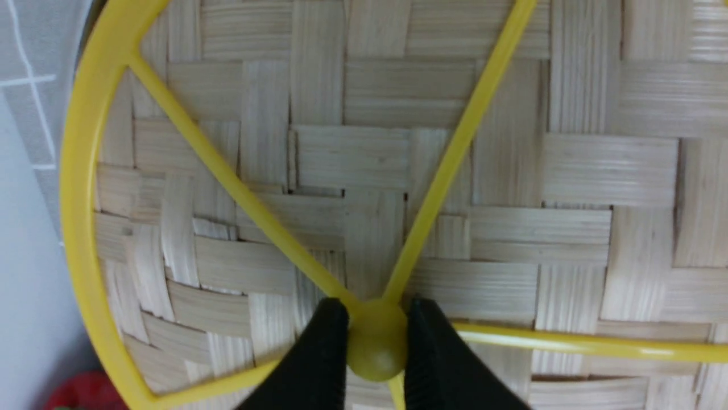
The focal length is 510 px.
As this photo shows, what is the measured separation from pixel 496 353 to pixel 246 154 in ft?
0.259

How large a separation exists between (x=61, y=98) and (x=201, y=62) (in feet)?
0.542

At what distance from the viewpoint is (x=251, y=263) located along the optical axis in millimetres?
137

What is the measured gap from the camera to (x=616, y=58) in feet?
0.331

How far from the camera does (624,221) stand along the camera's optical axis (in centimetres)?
10.7

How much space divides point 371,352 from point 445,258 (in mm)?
29

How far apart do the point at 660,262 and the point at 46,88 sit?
273mm

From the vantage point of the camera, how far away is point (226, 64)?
0.130m

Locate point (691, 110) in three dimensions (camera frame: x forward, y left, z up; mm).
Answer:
(100, -63, 19)

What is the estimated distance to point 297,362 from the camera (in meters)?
0.087

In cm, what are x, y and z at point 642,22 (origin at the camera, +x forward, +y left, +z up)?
(9.9, -5.3, 3.6)

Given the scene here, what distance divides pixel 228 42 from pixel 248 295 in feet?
0.215

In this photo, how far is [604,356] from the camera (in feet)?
0.378

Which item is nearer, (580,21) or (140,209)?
(580,21)

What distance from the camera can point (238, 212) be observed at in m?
0.136

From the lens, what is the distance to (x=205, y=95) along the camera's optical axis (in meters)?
0.133

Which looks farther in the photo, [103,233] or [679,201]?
[103,233]

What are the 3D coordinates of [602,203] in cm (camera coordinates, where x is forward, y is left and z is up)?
(10.8, -4.9, 0.2)

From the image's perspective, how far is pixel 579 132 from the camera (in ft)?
0.346

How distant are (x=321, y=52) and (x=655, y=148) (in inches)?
2.96
